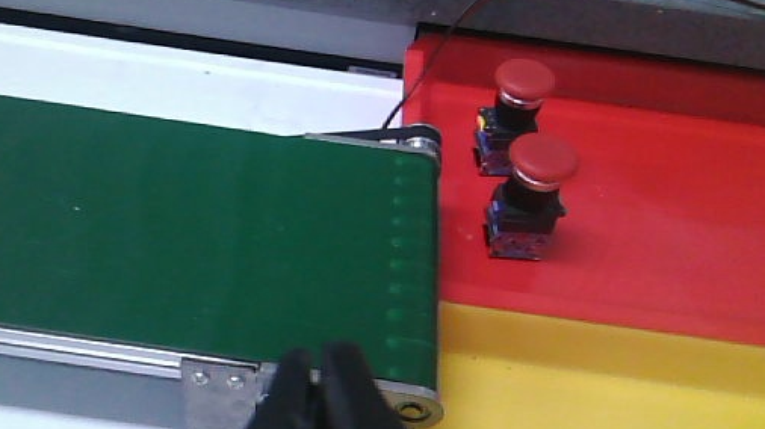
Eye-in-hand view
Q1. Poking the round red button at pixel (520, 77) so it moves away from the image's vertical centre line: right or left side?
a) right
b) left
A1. b) left

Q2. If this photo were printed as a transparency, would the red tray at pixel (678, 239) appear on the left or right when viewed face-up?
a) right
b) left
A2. a) right

